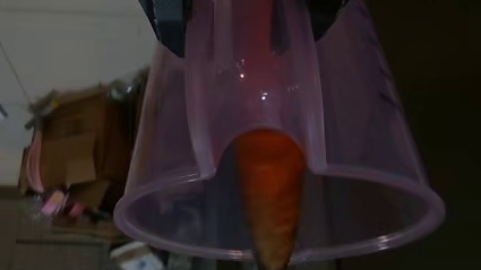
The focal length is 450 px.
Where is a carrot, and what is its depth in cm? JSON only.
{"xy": [271, 201], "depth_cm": 10.4}
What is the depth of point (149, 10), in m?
0.08
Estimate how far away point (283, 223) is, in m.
0.11
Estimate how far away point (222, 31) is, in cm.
8.5
